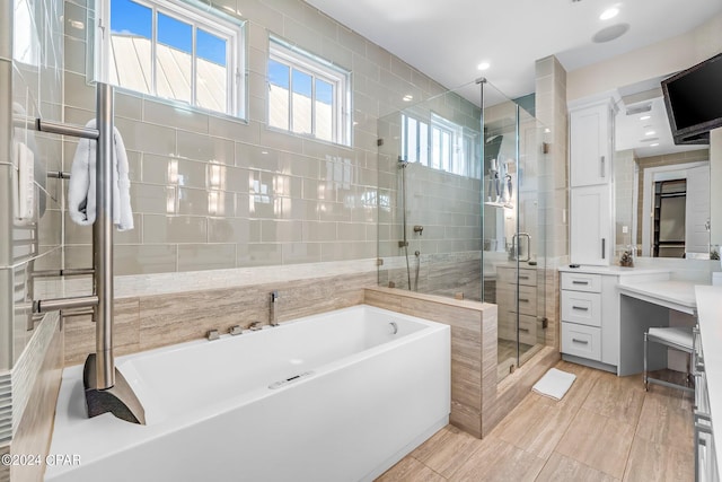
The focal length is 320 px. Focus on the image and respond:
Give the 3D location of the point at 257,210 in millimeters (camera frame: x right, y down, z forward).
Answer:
(-694, -205, 2152)

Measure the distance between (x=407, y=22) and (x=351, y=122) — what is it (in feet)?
3.02

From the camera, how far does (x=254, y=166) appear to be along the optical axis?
2133 mm

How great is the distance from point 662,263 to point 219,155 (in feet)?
12.7

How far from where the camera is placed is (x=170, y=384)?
169 centimetres

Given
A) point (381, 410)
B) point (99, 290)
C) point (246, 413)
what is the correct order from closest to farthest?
point (99, 290), point (246, 413), point (381, 410)

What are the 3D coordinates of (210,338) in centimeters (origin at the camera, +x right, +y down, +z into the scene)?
(-88, 57, 188)

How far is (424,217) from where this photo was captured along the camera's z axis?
9.99ft

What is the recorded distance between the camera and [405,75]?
328 cm

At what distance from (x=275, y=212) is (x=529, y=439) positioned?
2.16 meters

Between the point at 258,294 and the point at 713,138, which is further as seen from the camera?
the point at 713,138

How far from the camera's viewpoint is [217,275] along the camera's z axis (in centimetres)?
197

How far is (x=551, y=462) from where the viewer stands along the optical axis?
1.75 metres

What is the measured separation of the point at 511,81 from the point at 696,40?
4.88 ft

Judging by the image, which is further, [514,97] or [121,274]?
[514,97]

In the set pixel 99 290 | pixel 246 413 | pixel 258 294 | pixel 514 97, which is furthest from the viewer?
pixel 514 97

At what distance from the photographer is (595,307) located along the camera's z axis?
2938 millimetres

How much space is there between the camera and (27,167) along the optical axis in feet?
2.13

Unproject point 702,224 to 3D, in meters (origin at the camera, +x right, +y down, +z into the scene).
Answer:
(2.90, -0.14, 2.72)

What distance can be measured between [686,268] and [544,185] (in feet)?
4.51

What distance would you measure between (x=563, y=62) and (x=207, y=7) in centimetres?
331

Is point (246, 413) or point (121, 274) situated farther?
point (121, 274)

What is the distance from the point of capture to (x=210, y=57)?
2.08 meters
